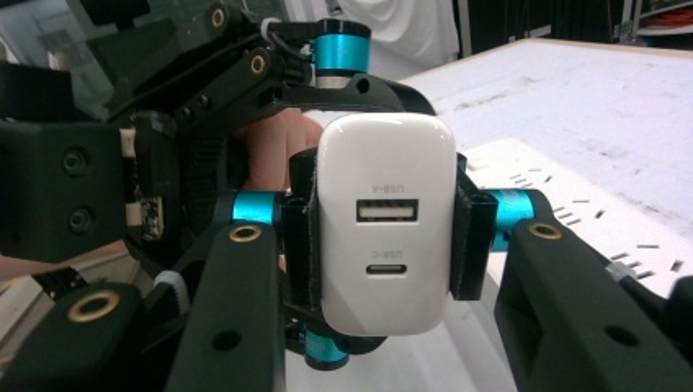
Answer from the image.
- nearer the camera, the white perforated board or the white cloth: the white perforated board
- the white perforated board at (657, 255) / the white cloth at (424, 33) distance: 1709 millimeters
